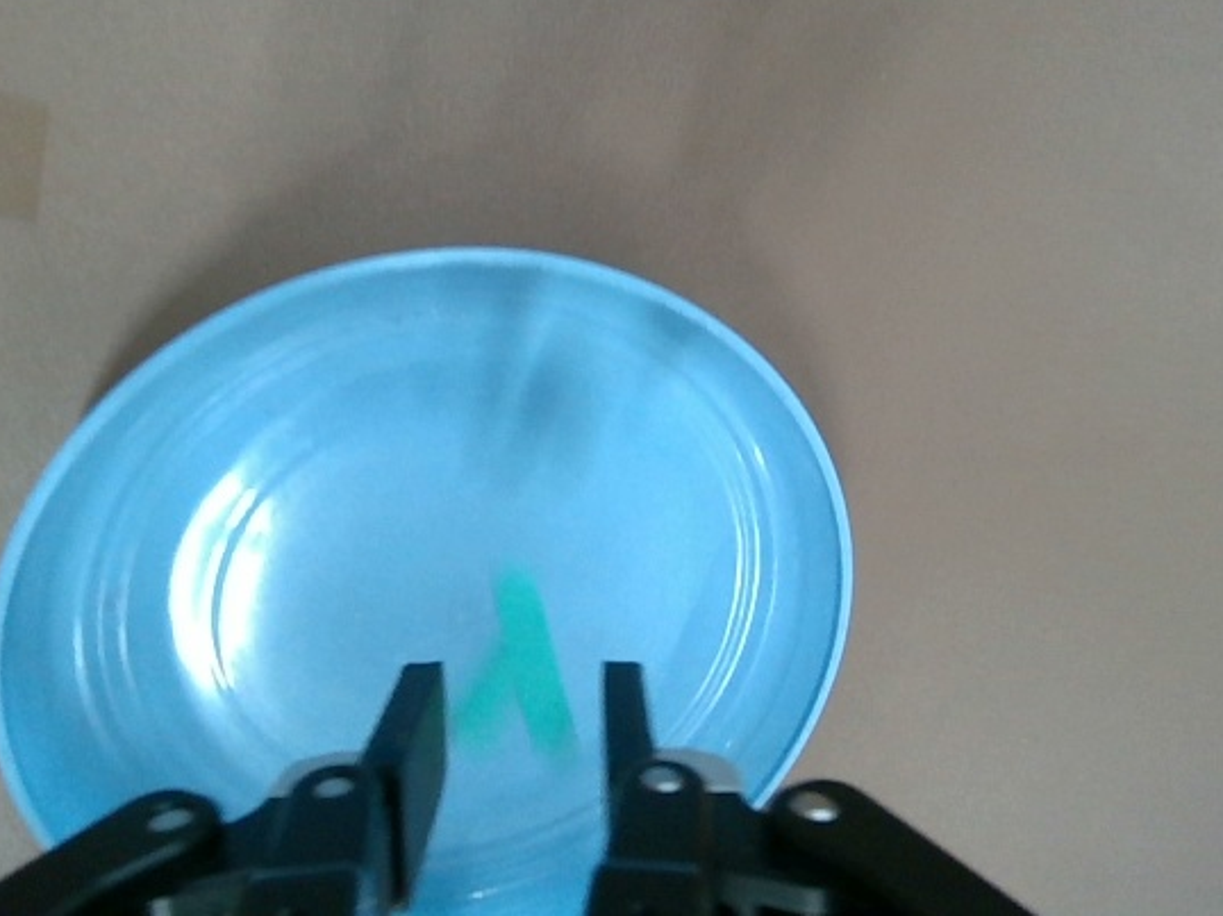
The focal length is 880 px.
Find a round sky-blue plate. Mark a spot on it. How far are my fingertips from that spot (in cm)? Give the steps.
Where the fingertips would meet: at (524, 713), depth: about 16.4 cm
Round sky-blue plate: at (255, 508), depth: about 20.0 cm
Ahead = object depth - fingertip depth = 20.0 - 16.4 = 3.6 cm
Right of the fingertips: about -6.4 cm
Down from the fingertips: about -3.3 cm
Total distance = sqrt(ahead^2 + right^2 + down^2) = sqrt(3.6^2 + (-6.4)^2 + (-3.3)^2) = 8.1 cm
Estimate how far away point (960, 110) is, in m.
0.220
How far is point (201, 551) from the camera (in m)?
0.200
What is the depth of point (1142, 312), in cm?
25.6
